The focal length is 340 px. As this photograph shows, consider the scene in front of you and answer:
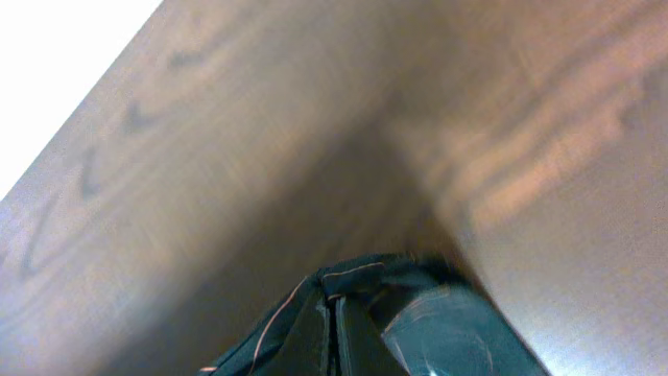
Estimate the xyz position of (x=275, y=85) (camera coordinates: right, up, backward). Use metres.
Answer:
(-0.046, 0.082, -0.276)

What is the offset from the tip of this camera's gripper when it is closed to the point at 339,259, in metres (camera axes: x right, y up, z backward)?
(0.007, -0.018, -0.150)

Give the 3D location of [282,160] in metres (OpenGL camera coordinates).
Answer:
(-0.038, 0.020, -0.269)

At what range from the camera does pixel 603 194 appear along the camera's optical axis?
190 millimetres

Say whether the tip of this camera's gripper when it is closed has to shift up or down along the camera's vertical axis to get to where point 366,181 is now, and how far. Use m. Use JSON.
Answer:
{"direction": "up", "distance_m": 0.038}

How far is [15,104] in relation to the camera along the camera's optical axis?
331 mm

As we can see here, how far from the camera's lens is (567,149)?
198mm

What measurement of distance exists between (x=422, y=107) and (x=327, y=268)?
5.21 inches

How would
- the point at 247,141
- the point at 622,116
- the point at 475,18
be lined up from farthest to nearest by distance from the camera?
the point at 247,141 > the point at 475,18 > the point at 622,116

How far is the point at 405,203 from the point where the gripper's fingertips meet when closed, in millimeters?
147

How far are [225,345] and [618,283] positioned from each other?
273 millimetres

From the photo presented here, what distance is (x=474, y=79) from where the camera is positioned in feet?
0.719

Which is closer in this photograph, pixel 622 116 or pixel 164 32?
pixel 622 116

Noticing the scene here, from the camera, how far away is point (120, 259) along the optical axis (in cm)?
33.0

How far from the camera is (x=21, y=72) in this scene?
12.15 inches

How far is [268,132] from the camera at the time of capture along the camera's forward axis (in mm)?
275

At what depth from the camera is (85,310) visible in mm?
345

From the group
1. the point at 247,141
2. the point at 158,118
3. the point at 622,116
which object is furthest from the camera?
the point at 158,118

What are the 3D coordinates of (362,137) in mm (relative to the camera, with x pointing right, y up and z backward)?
(23, 35, -245)

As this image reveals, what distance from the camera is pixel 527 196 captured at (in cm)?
20.4

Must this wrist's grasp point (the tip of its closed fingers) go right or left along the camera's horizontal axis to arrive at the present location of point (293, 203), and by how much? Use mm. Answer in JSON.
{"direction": "left", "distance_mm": 28}

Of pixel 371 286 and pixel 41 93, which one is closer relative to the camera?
pixel 371 286

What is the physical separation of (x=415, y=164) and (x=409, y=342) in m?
0.116

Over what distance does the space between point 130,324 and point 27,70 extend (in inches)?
10.01

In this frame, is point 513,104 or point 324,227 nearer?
point 513,104

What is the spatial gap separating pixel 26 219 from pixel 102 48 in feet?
0.742

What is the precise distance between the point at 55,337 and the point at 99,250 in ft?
0.376
